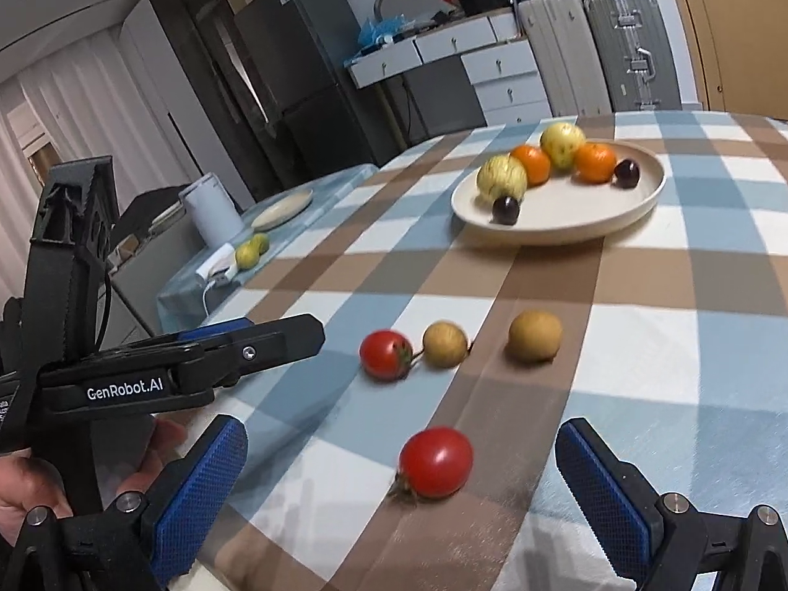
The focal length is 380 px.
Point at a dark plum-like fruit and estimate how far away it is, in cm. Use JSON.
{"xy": [504, 208], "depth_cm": 30.8}
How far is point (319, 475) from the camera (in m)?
0.20
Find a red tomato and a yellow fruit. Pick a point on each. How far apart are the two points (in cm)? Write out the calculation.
Red tomato: pixel (436, 457), depth ~ 15.0 cm
Yellow fruit: pixel (504, 175), depth ~ 31.6 cm
Gap across the image ~ 20.2 cm
Depth gap = 31.6 - 15.0 = 16.6 cm
Total distance = sqrt(gap across the image**2 + depth gap**2) = sqrt(20.2**2 + 16.6**2) = 26.1 cm
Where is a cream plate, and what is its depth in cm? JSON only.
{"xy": [294, 202], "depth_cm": 103.2}
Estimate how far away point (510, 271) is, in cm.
27.2
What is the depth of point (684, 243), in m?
0.21
